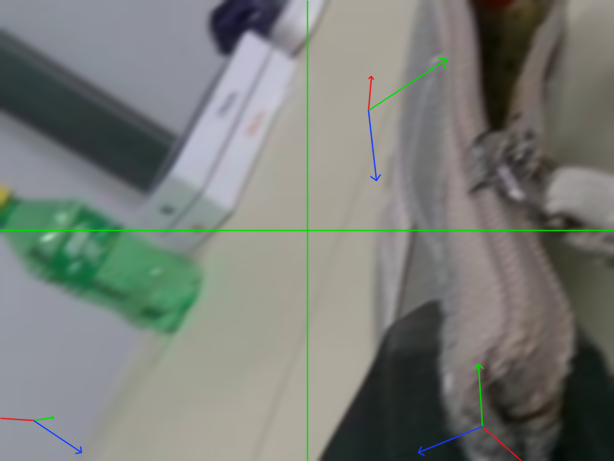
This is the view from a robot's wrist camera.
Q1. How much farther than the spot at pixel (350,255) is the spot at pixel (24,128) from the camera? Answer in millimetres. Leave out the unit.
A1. 676

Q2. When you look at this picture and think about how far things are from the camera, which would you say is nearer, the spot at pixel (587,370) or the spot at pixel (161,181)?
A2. spot at pixel (587,370)

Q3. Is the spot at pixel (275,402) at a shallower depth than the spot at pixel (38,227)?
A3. yep

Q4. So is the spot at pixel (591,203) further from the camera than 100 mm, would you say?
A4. nope

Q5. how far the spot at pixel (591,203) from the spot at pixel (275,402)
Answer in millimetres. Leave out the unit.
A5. 263

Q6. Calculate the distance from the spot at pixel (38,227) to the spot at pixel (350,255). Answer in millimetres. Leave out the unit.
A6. 284

